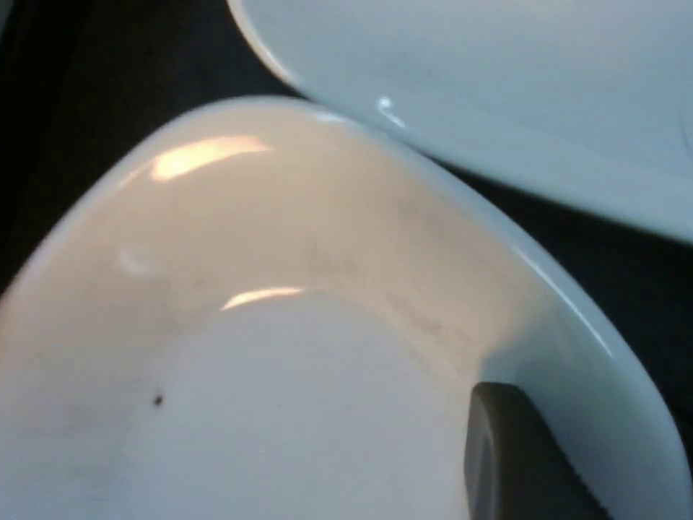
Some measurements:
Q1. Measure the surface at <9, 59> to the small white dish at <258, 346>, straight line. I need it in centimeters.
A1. Estimated: 8.7cm.

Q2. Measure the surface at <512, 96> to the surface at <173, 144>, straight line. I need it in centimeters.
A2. Estimated: 6.1cm.

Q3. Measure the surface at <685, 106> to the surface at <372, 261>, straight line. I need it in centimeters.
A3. Estimated: 6.1cm.

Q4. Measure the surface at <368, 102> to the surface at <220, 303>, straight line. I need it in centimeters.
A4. Estimated: 4.7cm.

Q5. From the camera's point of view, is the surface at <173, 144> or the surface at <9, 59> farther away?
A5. The surface at <9, 59> is further.

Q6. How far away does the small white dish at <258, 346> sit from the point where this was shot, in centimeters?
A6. Approximately 12.4cm.

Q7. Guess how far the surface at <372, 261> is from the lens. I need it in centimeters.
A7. Roughly 11.4cm.

